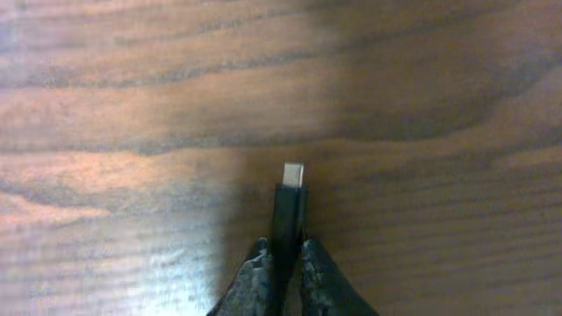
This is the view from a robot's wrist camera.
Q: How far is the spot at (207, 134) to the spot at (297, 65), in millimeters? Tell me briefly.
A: Just about 41 mm.
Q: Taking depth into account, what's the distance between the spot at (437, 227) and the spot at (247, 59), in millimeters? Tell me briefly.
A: roughly 89 mm
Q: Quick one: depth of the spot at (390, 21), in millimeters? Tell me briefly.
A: The spot at (390, 21) sits about 103 mm away.
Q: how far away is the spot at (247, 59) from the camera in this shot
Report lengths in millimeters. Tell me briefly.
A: The camera is 105 mm from the spot at (247, 59).
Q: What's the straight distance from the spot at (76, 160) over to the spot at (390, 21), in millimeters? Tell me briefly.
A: I'd say 126 mm.
